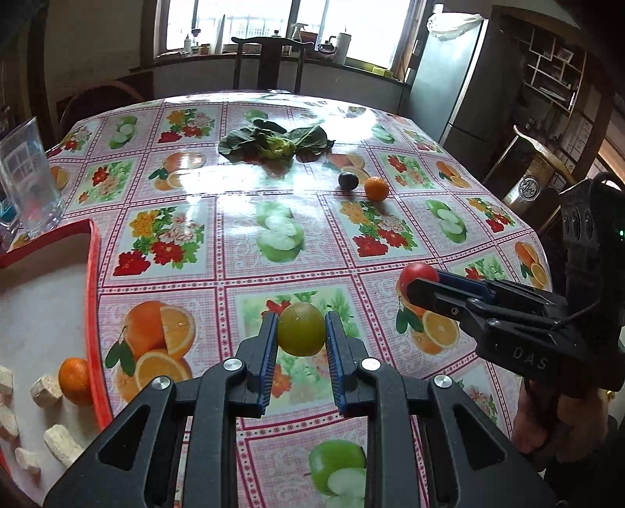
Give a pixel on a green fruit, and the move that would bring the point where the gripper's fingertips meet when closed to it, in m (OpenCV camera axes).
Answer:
[301,328], offset (0.001, -0.001, -0.020)

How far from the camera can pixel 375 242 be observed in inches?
10.36

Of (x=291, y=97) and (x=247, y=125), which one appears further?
(x=291, y=97)

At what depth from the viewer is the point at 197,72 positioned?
1032 millimetres

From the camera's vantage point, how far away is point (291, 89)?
120.9cm

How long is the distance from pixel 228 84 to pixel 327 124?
45.78 inches

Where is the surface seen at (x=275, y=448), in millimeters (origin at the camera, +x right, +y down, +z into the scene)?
(-17, 128, 122)

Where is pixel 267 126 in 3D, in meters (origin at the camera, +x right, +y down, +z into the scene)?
(-0.054, -0.214, 0.354)

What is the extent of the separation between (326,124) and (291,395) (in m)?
0.447

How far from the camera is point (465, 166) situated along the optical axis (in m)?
1.257

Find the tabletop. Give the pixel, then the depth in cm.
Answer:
(242, 219), 25.2 cm

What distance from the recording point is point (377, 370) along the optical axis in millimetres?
75

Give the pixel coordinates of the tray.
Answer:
(92, 297)

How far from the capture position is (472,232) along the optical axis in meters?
0.291

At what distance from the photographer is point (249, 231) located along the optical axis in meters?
0.243

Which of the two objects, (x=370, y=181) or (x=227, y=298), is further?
(x=370, y=181)

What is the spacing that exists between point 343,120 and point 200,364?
482mm

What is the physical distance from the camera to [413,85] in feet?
4.246

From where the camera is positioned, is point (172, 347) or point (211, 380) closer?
point (211, 380)

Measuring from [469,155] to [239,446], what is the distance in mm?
1757
